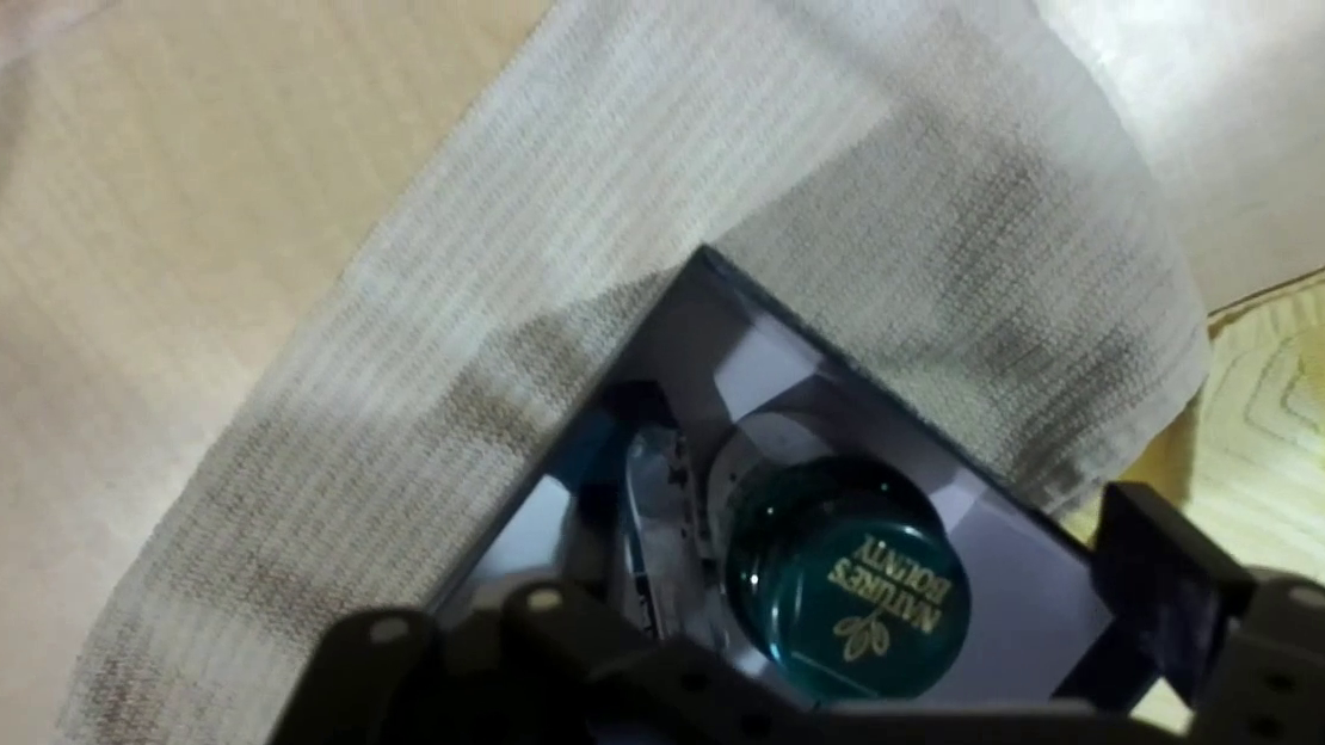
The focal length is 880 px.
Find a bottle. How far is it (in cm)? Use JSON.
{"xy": [846, 595], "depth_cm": 16.3}
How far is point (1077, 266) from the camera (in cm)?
25.2
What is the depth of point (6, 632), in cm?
28.0
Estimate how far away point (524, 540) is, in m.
0.272
